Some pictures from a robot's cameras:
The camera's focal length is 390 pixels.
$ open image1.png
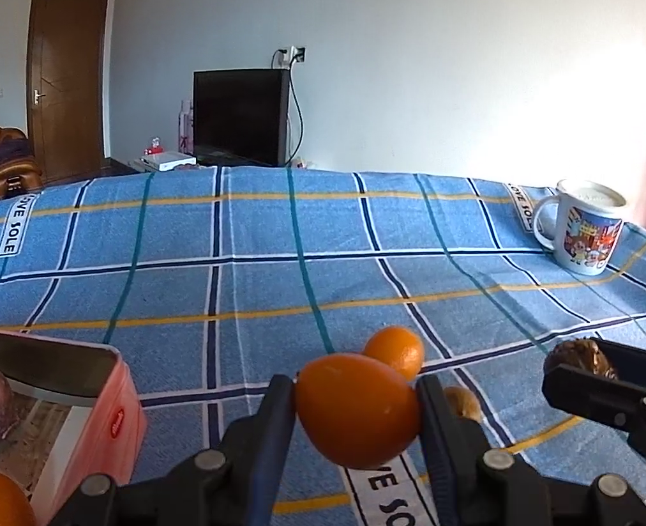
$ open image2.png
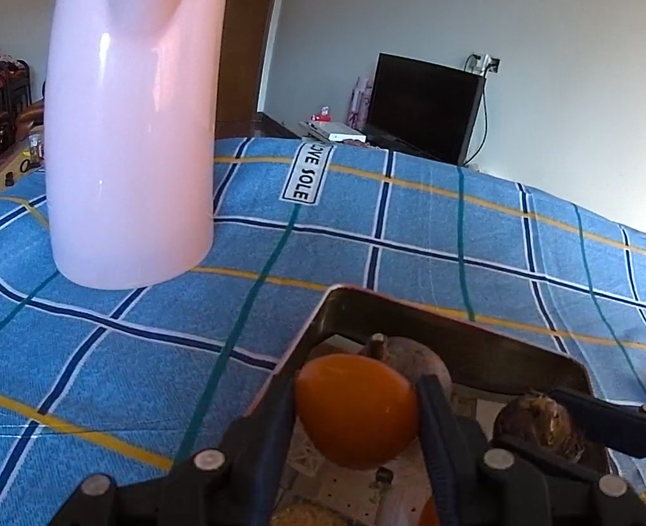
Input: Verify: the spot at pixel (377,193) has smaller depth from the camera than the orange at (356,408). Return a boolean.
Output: False
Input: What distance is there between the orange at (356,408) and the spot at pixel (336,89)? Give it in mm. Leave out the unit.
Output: 2998
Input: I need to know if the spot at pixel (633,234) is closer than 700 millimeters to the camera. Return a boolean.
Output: True
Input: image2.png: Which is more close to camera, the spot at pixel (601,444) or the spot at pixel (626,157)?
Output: spot at pixel (601,444)
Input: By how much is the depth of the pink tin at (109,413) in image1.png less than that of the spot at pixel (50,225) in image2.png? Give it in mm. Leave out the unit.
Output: 91
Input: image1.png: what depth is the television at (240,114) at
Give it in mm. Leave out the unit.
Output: 1720
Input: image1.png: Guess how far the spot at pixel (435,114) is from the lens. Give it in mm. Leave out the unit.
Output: 1254
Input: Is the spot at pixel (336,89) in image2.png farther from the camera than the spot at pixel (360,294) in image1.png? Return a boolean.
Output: True
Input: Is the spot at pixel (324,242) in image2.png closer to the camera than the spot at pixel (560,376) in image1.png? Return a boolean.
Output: False
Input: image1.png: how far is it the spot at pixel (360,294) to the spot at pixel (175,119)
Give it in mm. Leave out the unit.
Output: 2714
